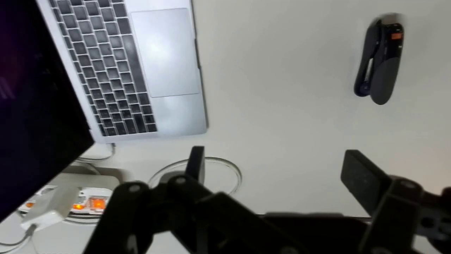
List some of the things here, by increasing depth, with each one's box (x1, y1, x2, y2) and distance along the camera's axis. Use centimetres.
silver laptop: [36, 0, 207, 143]; 42.4 cm
black stapler: [354, 19, 404, 105]; 42.5 cm
white power adapter: [21, 186, 80, 231]; 43.5 cm
white power strip: [18, 173, 119, 215]; 50.9 cm
white cable: [148, 157, 242, 195]; 56.6 cm
white cable: [63, 218, 99, 225]; 60.0 cm

